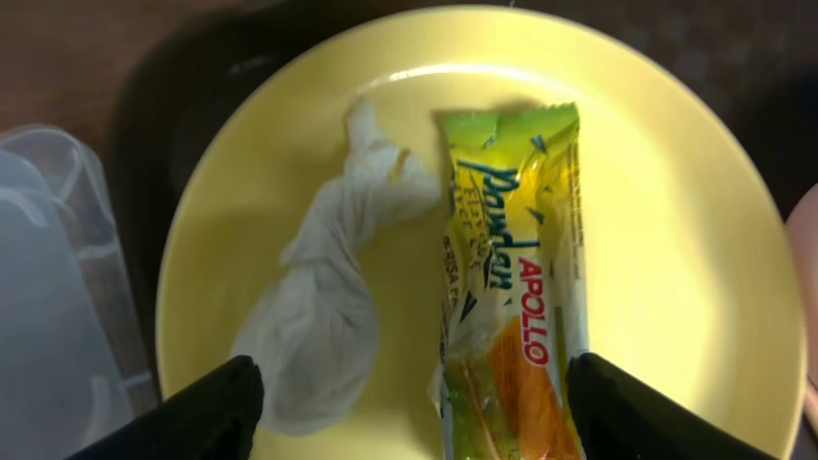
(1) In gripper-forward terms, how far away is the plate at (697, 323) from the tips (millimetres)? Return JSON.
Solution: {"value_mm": 38}
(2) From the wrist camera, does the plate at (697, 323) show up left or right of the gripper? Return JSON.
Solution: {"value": "right"}
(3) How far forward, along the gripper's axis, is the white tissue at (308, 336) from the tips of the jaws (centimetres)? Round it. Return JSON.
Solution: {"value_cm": 2}
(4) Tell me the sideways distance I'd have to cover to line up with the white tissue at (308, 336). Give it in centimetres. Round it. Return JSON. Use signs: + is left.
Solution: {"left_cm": 3}
